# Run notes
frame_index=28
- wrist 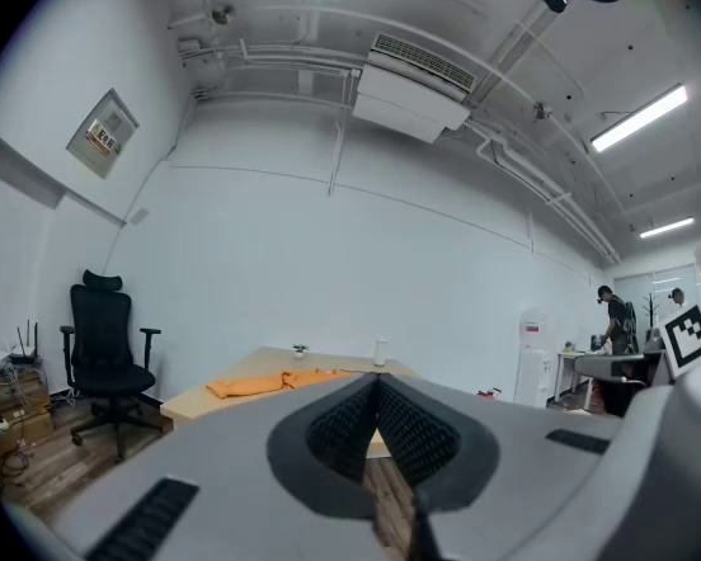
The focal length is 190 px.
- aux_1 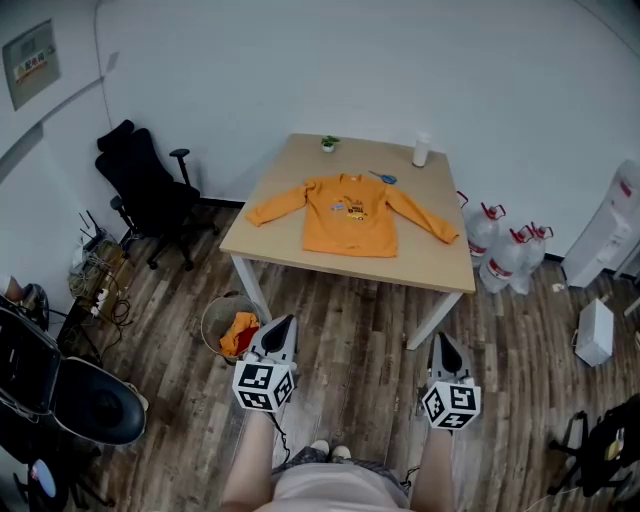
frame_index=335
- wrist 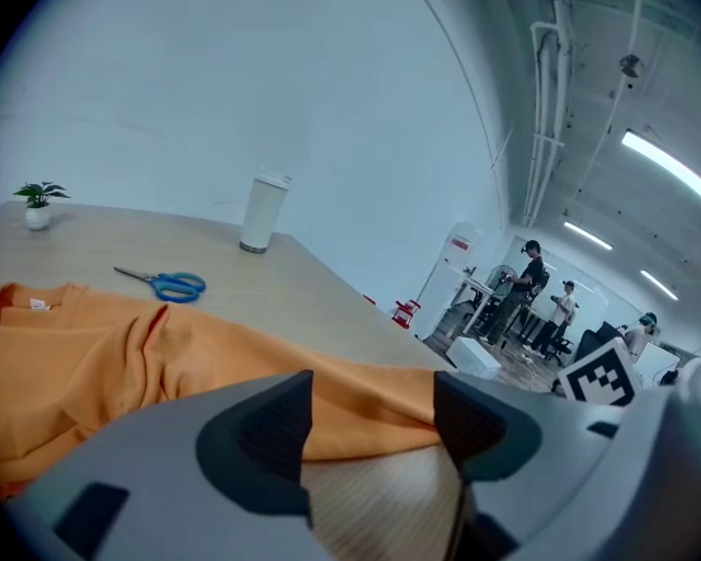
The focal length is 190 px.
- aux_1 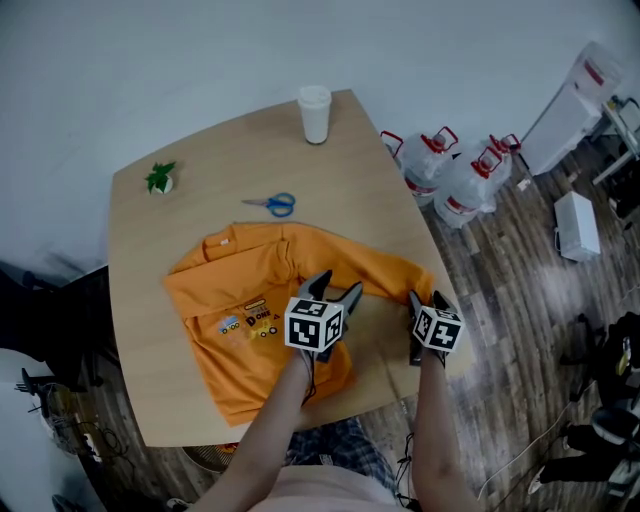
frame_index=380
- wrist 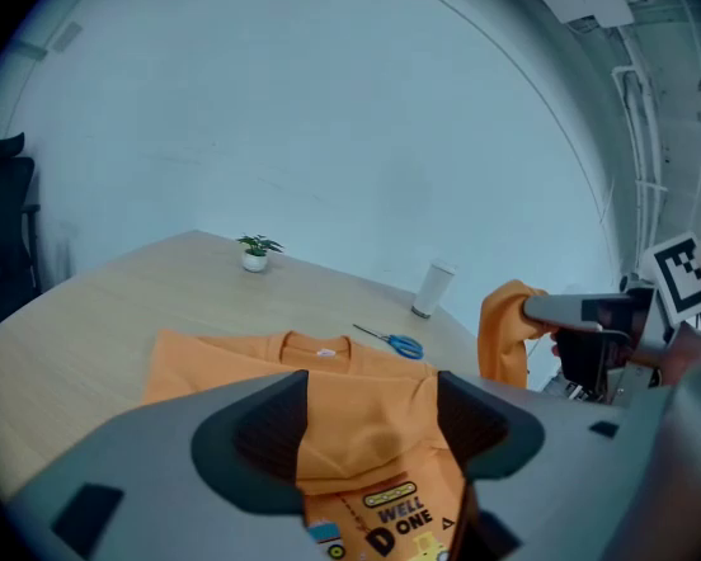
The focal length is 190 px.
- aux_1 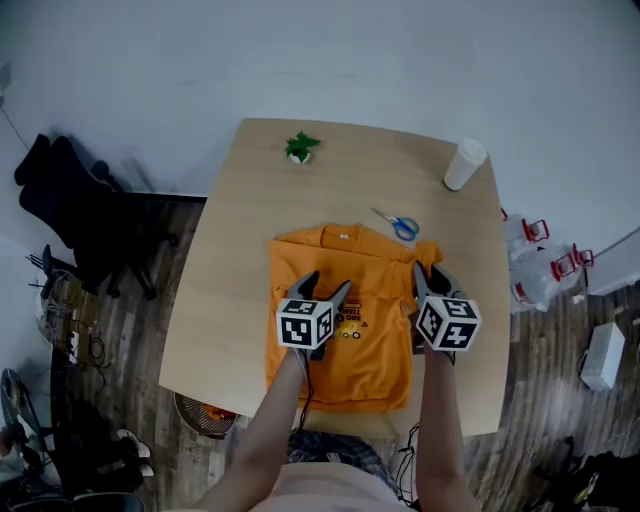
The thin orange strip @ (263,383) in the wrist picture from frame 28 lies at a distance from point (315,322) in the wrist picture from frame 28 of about 0.8 meters.
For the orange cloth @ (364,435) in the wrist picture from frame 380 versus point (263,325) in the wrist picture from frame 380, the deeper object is point (263,325) in the wrist picture from frame 380.
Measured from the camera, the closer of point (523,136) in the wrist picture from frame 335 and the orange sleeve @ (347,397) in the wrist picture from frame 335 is the orange sleeve @ (347,397) in the wrist picture from frame 335.
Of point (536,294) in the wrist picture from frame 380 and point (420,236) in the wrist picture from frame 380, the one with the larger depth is point (420,236) in the wrist picture from frame 380.
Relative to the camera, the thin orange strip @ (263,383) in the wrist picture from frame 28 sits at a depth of 0.6 meters.
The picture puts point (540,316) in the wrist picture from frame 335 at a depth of 3.2 meters.
